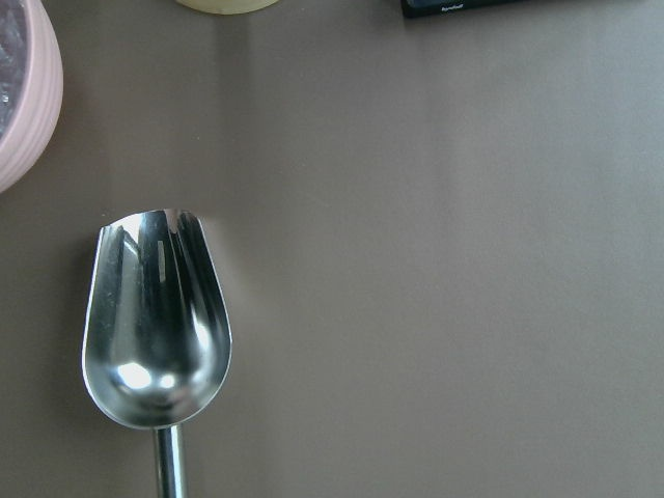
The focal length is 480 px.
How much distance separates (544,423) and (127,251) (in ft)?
1.058

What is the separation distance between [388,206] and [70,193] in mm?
231

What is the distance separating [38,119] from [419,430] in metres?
0.320

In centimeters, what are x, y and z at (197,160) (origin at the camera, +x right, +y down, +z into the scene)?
(-9.9, -6.3, 34.9)

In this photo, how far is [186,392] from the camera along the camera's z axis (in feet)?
1.056

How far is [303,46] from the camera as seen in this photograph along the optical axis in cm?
35.1

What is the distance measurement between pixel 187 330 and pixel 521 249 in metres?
0.245

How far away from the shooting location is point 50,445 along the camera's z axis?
0.345m

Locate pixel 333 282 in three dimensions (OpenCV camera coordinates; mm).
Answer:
(0, 26, 350)

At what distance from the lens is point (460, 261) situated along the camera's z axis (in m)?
0.351

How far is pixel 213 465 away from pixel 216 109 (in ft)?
0.847

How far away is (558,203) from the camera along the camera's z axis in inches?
13.89

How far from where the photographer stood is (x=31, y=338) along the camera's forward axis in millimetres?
346

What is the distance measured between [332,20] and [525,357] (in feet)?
0.934

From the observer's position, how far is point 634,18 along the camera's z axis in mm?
355

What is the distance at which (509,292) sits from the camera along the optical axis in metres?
0.352

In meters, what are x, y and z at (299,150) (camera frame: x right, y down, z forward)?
(-0.025, -0.071, 0.350)

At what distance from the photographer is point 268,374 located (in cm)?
34.8
